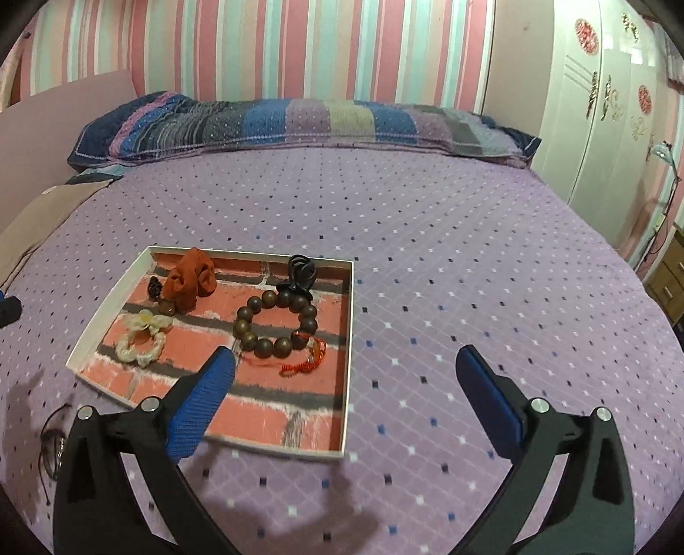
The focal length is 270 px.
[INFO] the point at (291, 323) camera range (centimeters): 31
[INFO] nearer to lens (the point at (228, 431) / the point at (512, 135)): point at (228, 431)
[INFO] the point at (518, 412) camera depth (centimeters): 6
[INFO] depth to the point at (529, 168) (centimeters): 99
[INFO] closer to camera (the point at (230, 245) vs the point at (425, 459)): point at (425, 459)
